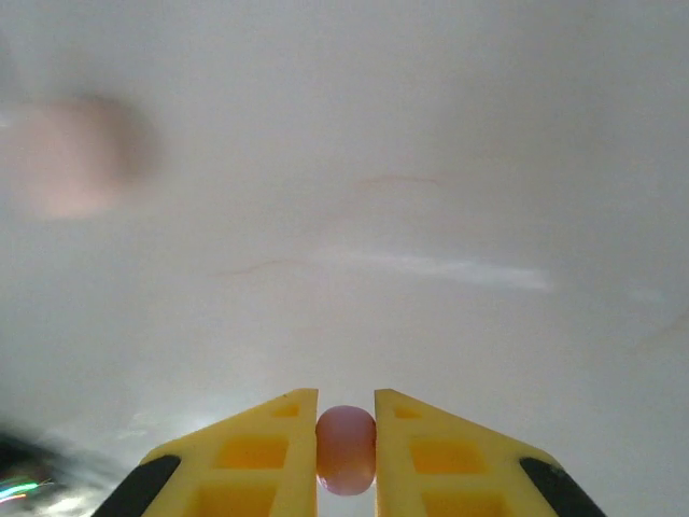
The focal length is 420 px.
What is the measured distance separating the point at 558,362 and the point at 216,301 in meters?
0.148

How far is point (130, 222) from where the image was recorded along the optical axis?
19.8cm

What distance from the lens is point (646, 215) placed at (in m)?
0.116

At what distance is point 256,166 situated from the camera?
0.156m

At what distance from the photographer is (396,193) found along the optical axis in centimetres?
14.1

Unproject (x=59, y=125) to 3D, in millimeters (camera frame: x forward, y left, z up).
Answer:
(184, 124, 58)

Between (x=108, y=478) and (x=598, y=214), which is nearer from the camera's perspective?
(x=598, y=214)

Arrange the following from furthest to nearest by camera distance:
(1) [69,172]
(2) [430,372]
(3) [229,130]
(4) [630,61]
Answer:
(1) [69,172] > (2) [430,372] > (3) [229,130] > (4) [630,61]

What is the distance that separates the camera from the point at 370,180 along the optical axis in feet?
0.465

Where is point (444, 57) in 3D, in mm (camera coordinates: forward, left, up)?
(116, -28, 55)

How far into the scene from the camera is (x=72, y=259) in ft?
0.758

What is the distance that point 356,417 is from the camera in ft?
0.269

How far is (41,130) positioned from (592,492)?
0.942 ft

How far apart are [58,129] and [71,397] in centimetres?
23.5

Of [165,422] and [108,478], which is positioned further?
[108,478]

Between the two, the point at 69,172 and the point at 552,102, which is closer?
the point at 552,102

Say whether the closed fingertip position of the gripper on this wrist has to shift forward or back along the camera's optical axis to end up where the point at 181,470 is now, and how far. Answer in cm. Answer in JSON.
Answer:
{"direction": "back", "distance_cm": 3.4}

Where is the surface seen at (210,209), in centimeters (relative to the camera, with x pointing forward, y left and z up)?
(17.5, 5.4, 2.0)

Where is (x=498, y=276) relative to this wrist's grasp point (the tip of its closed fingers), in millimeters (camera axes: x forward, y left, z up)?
(48, -51, 28)

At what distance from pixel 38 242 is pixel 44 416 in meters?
0.220

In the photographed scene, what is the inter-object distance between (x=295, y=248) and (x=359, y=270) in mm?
27

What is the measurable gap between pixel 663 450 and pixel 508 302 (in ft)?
0.263

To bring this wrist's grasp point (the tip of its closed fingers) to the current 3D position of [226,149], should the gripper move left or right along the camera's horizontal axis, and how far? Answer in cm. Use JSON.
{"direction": "left", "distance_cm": 4.4}

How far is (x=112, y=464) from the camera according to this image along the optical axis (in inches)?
14.45

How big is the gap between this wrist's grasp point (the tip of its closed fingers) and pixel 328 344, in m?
0.095

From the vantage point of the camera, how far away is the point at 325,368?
19.7 centimetres

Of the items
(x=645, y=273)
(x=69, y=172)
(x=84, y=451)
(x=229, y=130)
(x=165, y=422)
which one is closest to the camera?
(x=645, y=273)
